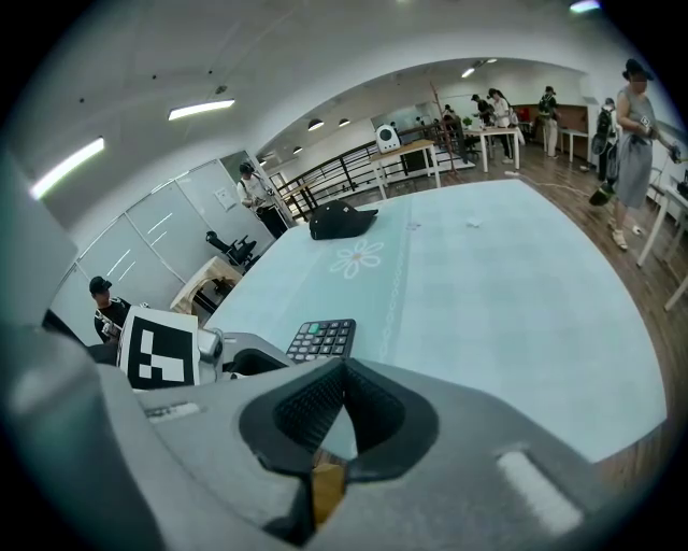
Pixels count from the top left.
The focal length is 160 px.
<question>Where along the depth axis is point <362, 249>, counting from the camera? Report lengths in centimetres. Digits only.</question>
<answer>45.2</answer>
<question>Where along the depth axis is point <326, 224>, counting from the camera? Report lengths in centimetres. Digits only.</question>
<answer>55.9</answer>
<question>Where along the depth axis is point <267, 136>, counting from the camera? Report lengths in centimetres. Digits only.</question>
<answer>282.7</answer>
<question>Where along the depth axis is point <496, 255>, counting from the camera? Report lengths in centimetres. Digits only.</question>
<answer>24.7</answer>
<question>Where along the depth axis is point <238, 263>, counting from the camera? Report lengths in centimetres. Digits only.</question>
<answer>256.1</answer>
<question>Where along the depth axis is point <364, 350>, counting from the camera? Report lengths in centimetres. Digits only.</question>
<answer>24.0</answer>
